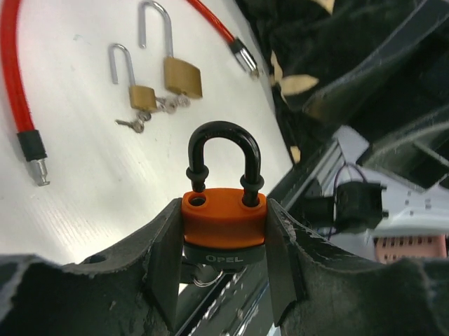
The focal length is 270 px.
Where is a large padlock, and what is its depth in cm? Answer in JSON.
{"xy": [223, 218], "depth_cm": 12.3}
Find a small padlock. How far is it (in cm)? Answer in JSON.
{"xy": [181, 75], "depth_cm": 36.8}
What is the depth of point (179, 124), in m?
0.369
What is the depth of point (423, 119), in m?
0.146
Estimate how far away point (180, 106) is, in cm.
37.6
